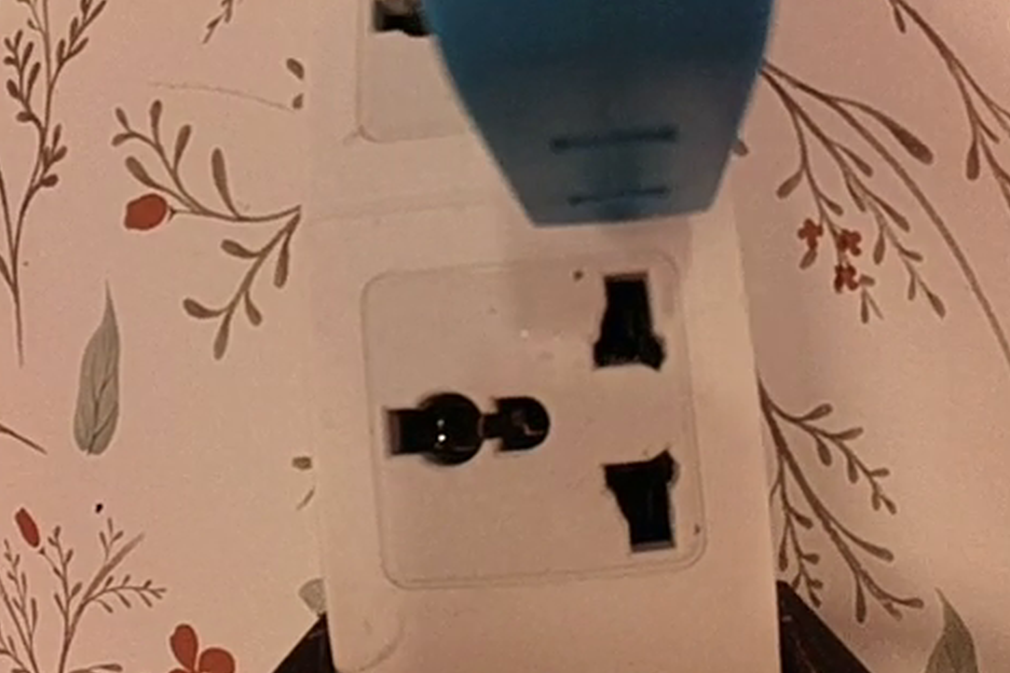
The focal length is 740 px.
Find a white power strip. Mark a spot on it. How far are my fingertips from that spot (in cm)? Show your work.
Where the fingertips would meet: pixel (566, 623), depth ≈ 9.3 cm
White power strip: pixel (542, 497), depth ≈ 7.2 cm
Forward = object depth - fingertip depth = 7.2 - 9.3 = -2.1 cm
Right of the fingertips ≈ -0.3 cm
Down from the fingertips ≈ -2.7 cm
Straight-line distance = √(forward² + right² + down²) = √((-2.1)² + (-0.3)² + (-2.7)²) = 3.4 cm
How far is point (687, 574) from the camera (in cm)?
7.0
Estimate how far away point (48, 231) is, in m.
0.127
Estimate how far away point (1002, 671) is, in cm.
8.7
